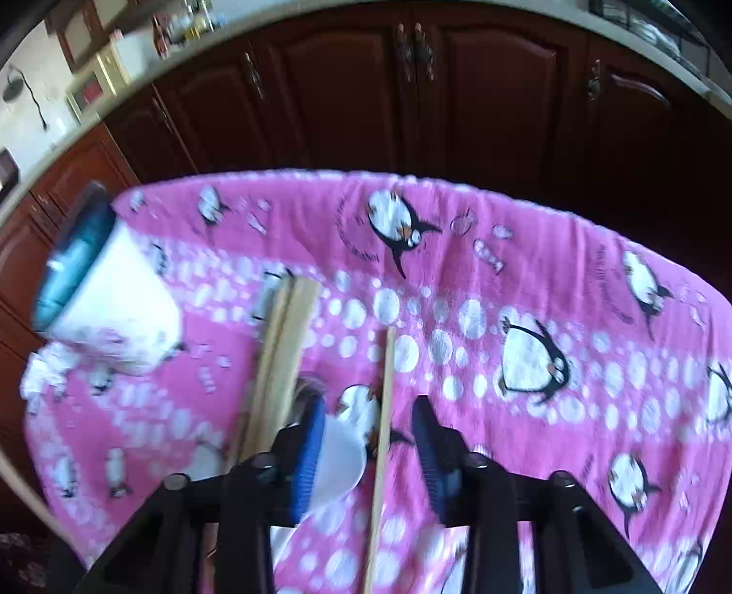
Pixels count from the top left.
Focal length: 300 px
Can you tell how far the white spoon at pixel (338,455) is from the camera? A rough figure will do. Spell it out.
Fifteen centimetres.
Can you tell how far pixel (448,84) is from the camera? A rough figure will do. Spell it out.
Fifty-five centimetres.
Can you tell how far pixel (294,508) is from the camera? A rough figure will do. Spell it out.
Six centimetres.
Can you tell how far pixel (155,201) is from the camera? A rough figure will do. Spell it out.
Thirty centimetres.
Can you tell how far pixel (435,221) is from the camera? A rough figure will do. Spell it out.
Twenty centimetres.
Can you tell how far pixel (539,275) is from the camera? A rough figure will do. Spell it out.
Seventeen centimetres.
